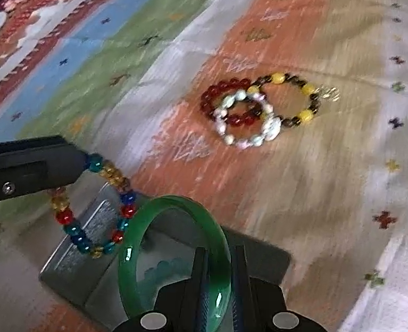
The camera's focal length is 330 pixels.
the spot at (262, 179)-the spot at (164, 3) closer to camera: The spot at (262, 179)
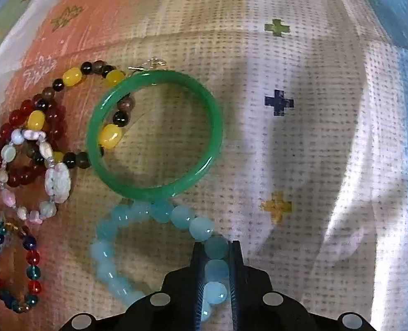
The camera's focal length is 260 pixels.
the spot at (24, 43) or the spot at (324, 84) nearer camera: The spot at (324, 84)
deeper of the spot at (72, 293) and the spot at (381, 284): The spot at (72, 293)
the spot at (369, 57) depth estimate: 129 mm
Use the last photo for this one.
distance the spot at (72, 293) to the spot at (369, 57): 232 mm
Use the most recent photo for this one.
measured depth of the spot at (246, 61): 141 mm
